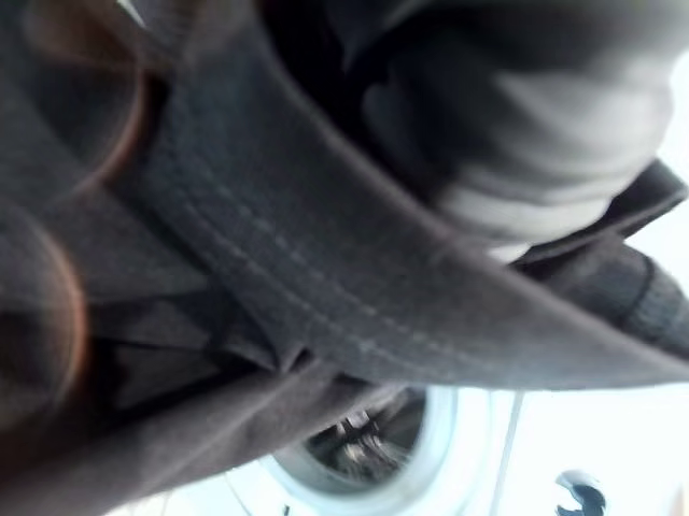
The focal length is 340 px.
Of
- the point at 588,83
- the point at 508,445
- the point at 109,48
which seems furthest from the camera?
the point at 508,445

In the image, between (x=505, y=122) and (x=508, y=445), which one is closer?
(x=505, y=122)

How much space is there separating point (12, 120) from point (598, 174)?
12.2 cm

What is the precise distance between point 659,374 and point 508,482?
291 mm

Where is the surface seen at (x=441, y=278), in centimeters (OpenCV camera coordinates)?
(2.3, 0.0, 8.5)

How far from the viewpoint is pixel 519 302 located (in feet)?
0.277

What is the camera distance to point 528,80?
65 millimetres

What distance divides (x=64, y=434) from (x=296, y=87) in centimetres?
11.6

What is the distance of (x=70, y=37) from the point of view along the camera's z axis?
8.5cm

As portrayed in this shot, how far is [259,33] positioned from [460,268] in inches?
2.62

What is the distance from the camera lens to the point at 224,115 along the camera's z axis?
8.0 centimetres

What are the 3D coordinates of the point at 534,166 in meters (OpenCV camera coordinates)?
(0.041, -0.025, 0.076)

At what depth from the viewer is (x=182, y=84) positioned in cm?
8.0

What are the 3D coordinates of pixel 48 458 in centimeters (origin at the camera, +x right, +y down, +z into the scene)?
(-8.6, 5.1, 9.5)

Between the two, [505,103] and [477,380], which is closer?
[505,103]

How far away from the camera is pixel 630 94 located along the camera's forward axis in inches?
2.61

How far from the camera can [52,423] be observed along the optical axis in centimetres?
9.7

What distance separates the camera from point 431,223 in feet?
0.254

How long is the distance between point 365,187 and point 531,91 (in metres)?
0.037

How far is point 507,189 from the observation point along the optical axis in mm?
81

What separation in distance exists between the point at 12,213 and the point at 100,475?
78 mm

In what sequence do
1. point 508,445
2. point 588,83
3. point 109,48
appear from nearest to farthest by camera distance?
point 588,83 < point 109,48 < point 508,445
